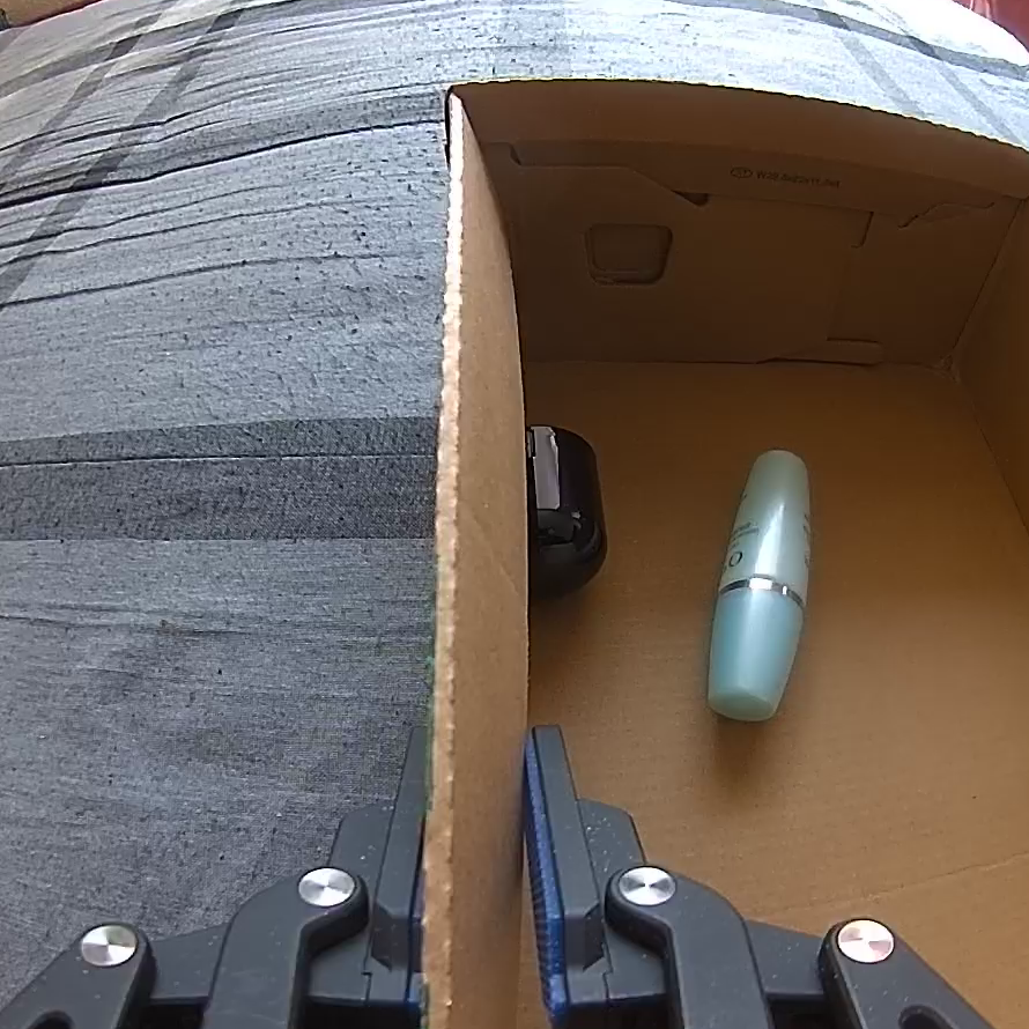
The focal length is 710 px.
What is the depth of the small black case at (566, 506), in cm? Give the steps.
Actual size ≈ 4.7 cm
Opposite edges: (565, 430), (568, 593)
Size in the image = √((568 − 565)² + (593 − 430)²) = 163 px
Depth = focal length × actual size / size in the image = 710 × 4.7 / 163 = 20.5 cm
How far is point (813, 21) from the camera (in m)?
0.49
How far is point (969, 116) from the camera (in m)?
0.41
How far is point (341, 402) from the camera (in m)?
0.26
